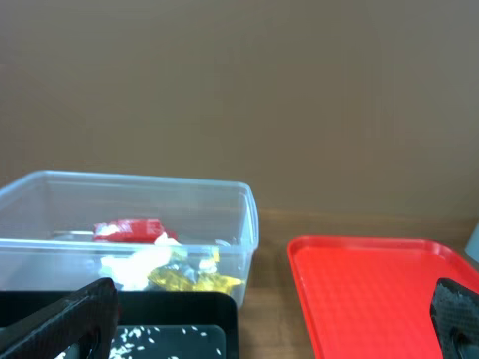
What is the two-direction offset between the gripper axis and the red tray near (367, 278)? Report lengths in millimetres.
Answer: Right: 133 millimetres and down: 270 millimetres
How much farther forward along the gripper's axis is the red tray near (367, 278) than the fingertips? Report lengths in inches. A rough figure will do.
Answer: 12 inches
